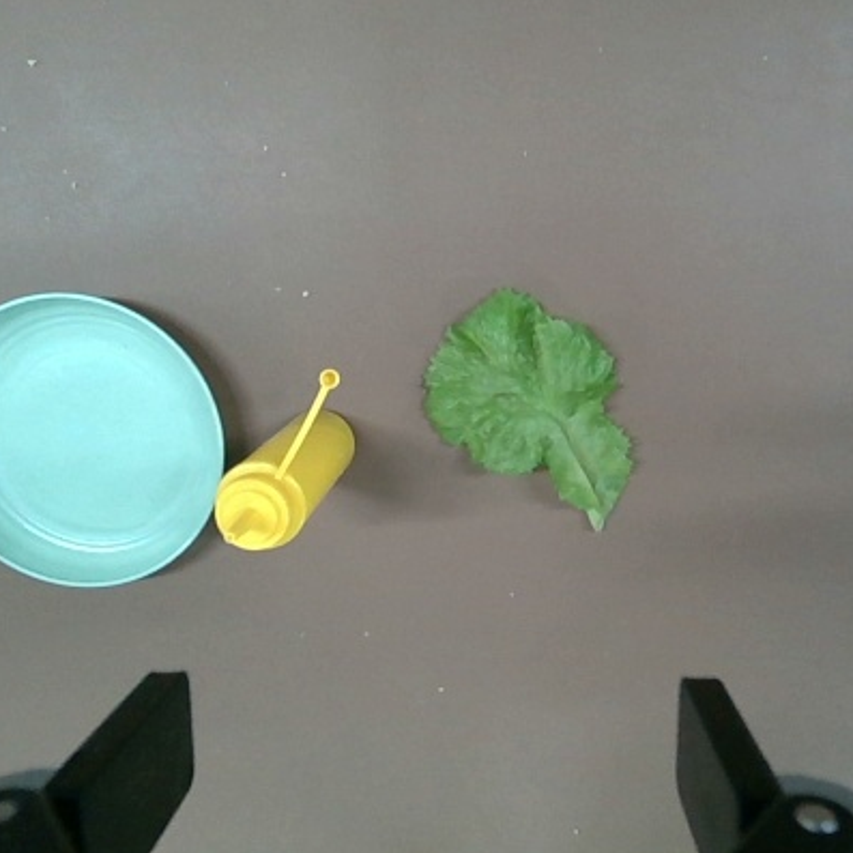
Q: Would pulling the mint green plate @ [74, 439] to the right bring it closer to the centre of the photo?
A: Yes
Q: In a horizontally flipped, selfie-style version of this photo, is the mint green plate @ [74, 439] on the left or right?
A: Right
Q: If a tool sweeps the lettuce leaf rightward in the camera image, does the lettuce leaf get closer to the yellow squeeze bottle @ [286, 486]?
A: No
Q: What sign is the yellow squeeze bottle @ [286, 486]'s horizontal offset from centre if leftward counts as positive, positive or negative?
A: Positive
